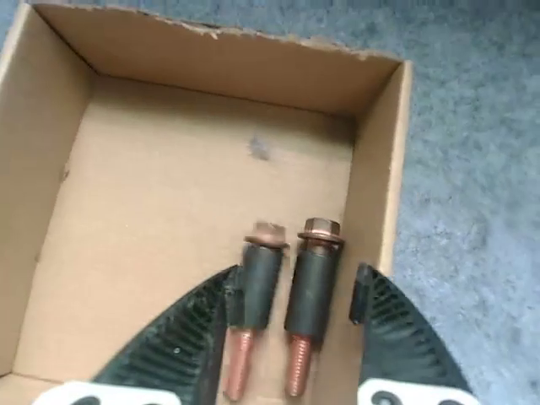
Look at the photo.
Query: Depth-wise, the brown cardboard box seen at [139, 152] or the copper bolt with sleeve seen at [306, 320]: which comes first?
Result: That would be the copper bolt with sleeve.
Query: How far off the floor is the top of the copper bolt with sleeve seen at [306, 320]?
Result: It reaches 0.8 in.
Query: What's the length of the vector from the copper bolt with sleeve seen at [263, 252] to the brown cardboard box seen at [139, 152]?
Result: Straight line: 3.2 in.
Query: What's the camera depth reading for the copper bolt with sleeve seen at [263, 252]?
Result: Around 6.3 in.
